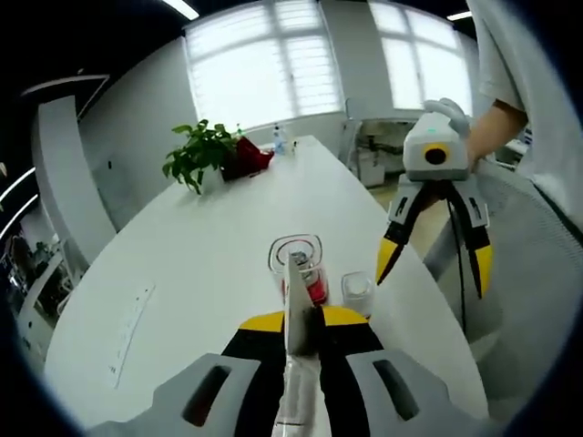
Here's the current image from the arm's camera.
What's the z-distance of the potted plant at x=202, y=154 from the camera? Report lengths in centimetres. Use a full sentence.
The image puts the potted plant at x=202, y=154 at a depth of 71.4 centimeters.

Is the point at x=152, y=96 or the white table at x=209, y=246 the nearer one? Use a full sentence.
In this photo, of the point at x=152, y=96 and the white table at x=209, y=246, the one closer to the camera is the white table at x=209, y=246.

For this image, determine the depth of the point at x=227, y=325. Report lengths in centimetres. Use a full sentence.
The range from the camera to the point at x=227, y=325 is 26.3 centimeters.

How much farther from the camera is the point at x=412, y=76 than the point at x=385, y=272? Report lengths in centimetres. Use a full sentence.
The camera's distance to the point at x=412, y=76 is greater than its distance to the point at x=385, y=272 by 156.1 centimeters.

